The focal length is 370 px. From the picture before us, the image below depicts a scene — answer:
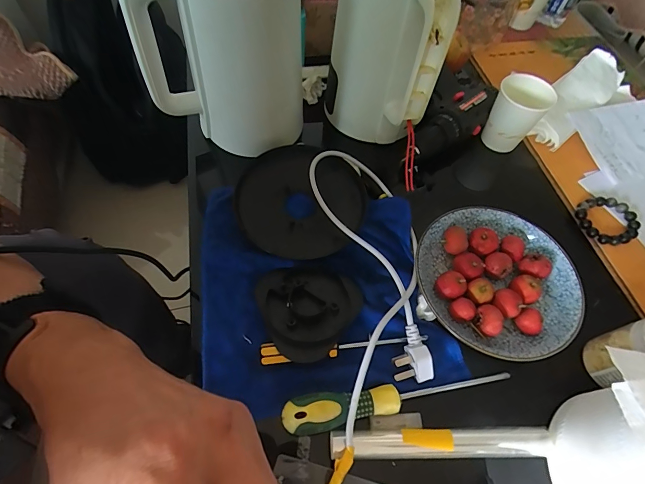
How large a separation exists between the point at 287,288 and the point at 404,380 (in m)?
0.151

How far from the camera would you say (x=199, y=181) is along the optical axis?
56.0 cm

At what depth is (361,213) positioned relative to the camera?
18.24 inches

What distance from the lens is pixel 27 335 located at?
195 millimetres

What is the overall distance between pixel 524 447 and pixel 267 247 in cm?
31.8

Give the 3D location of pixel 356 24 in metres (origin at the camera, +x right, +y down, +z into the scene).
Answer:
(0.042, -0.266, 0.450)

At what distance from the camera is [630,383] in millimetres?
261

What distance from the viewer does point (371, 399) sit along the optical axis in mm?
342

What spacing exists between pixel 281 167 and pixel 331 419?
0.301 metres

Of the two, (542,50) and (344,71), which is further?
(542,50)

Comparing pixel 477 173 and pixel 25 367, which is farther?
pixel 477 173

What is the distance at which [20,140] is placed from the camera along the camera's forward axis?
66.8 cm

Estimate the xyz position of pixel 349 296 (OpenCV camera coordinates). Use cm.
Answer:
(3.0, 5.9, 40.0)

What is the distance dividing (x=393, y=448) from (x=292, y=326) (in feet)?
0.469

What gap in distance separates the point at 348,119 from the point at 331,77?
83mm

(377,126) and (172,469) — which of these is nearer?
(172,469)

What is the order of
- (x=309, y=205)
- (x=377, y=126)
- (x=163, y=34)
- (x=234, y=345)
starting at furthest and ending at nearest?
(x=163, y=34), (x=377, y=126), (x=309, y=205), (x=234, y=345)

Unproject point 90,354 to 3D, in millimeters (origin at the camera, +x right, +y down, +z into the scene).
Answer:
(-123, 60, 195)

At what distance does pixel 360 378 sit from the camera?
323 millimetres

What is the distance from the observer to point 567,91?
1.854ft

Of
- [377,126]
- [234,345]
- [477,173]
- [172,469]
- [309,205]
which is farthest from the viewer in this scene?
[477,173]

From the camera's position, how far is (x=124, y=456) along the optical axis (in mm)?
145

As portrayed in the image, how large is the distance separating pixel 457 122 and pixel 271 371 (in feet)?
1.305
